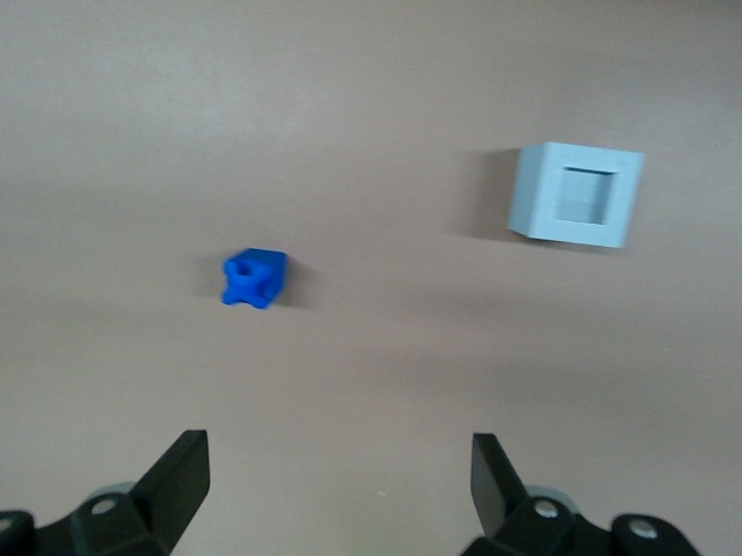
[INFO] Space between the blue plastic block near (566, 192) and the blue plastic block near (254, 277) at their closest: 24.7 cm
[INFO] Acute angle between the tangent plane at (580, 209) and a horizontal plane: 4°
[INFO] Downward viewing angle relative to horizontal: 78°
